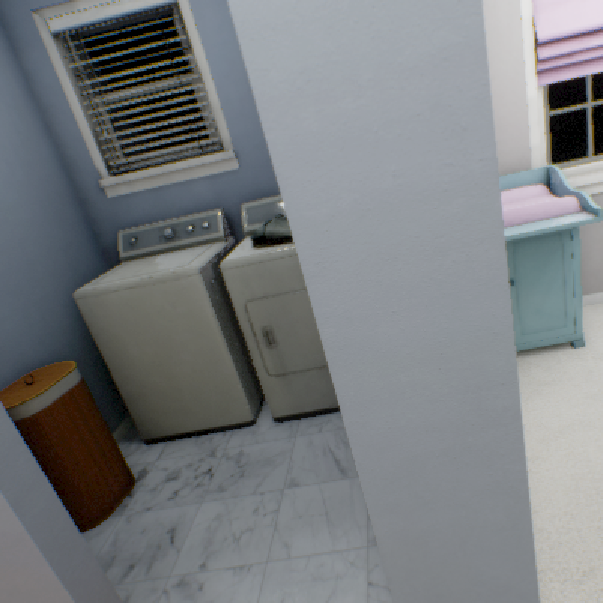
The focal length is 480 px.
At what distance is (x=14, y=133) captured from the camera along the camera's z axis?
286 centimetres

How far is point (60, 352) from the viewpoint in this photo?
110 inches

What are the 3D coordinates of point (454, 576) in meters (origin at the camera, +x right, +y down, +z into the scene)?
(0.38, 0.69, 1.11)

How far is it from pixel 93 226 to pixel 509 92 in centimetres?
267

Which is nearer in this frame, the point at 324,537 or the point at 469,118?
the point at 469,118

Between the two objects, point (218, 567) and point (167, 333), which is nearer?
point (218, 567)

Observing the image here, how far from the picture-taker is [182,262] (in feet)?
8.89

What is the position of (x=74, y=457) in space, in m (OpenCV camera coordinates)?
(-1.00, 0.71, 2.29)

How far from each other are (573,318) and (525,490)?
6.22ft

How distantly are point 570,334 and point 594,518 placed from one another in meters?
1.28

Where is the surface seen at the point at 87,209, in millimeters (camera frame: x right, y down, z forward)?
(-1310, -562, 3298)

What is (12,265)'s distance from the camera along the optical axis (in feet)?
8.59

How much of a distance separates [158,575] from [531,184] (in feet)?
8.91

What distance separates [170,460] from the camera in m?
2.72

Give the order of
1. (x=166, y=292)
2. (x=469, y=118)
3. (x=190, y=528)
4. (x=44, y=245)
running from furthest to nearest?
(x=44, y=245) > (x=166, y=292) > (x=190, y=528) > (x=469, y=118)

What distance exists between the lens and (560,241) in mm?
2414

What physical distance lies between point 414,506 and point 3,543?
987 millimetres

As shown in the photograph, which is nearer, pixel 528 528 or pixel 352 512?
pixel 528 528

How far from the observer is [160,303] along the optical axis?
2609 millimetres

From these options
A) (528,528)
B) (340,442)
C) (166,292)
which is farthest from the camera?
(166,292)

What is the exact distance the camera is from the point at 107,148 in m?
3.21

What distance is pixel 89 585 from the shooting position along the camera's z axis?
1.34m

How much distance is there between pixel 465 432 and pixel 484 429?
0.04 meters
